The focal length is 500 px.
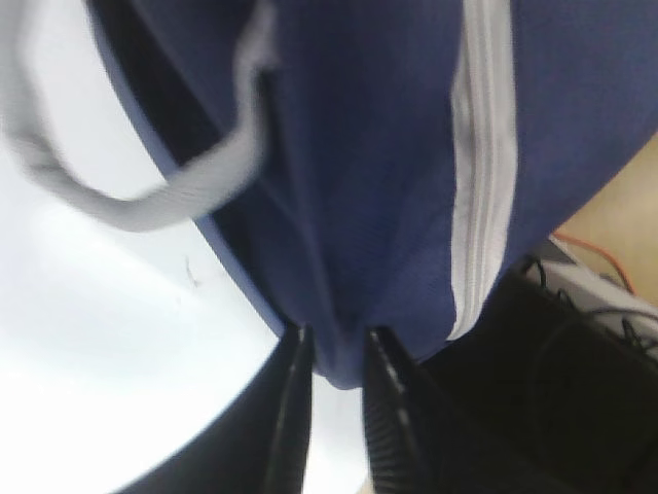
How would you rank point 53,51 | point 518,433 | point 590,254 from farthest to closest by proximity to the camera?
point 590,254, point 518,433, point 53,51

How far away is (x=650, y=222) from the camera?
1.12 meters

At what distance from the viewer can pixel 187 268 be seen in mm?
342

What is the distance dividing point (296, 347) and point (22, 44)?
0.32 m

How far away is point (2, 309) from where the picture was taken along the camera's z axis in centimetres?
33.4

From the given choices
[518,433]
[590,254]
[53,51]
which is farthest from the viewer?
[590,254]

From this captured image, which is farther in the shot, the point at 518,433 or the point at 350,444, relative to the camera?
the point at 518,433

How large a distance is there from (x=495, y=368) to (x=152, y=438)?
53.1cm

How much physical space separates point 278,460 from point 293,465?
12 mm

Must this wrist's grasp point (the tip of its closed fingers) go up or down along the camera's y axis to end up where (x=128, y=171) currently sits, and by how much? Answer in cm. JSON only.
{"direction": "up", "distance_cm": 7.1}

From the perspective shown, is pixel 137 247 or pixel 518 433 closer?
pixel 137 247

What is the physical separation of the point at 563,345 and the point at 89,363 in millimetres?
633

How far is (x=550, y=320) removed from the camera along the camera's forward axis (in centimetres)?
76.4

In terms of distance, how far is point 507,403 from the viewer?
2.322 ft

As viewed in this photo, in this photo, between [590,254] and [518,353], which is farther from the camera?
[590,254]

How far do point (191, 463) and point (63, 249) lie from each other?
313 mm

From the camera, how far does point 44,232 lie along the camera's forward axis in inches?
13.19

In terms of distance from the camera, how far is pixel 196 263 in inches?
13.50

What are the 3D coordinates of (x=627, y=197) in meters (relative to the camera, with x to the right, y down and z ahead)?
(0.652, -0.072, 1.114)

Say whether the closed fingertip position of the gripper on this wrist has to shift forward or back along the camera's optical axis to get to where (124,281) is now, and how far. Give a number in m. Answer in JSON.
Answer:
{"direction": "forward", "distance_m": 0.219}

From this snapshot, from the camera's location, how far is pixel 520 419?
27.31 inches

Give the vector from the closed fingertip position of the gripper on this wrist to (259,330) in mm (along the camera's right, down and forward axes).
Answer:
(-50, 37, 227)

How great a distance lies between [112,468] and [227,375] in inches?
3.82

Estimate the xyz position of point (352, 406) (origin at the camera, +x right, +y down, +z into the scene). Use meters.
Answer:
(0.016, 0.122, 0.353)

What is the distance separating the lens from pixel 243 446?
0.07 meters

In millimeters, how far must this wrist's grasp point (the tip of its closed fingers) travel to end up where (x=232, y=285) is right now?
235

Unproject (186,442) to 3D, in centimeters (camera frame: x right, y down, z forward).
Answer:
(-9.6, 14.3, 34.4)
